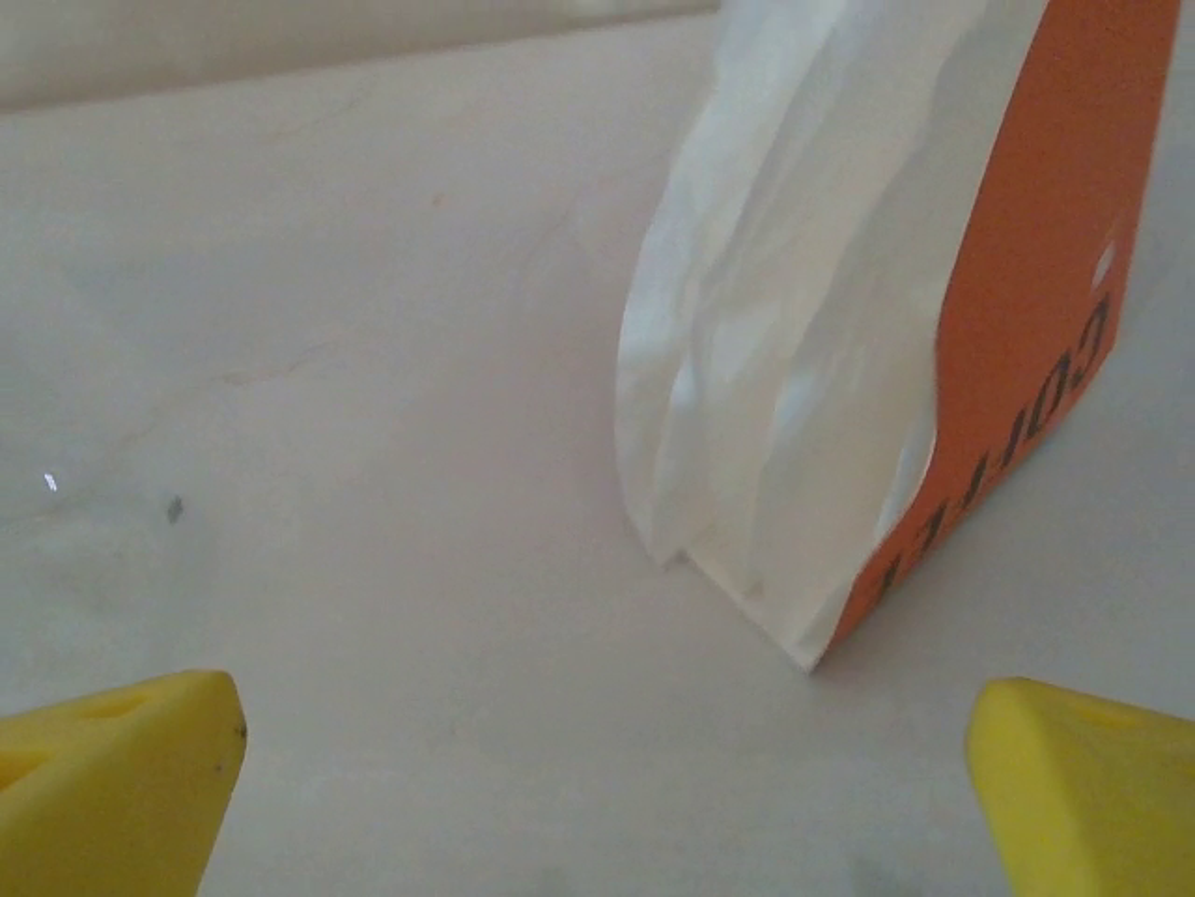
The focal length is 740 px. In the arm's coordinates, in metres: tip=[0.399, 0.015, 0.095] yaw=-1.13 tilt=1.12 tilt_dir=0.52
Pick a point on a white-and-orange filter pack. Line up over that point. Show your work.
White-and-orange filter pack: pixel (843, 320)
Where the gripper would land: (667, 827)
Error right in the picture ~ 0.042 m
Error up in the picture ~ 0.064 m
Picture right, in the arm's axes = (cos(yaw), sin(yaw)) = (cos(-1.13), sin(-1.13)) = (0.427, -0.904)
Picture up, in the arm's axes = (-sin(yaw), cos(yaw)) = (0.904, 0.427)
Move = error right * picture right + error up * picture up = 0.042 * (0.427, -0.904) + 0.064 * (0.904, 0.427) = (0.076, -0.011) m
Goal = tip + move = (0.399, 0.015) + (0.076, -0.011) = (0.475, 0.004) m
Length of the move = sqrt(0.076**2 + (-0.011)**2) = 0.077 m
Lined up to begin with (within 0.02 m)? 0.077 >= 0.02, so no
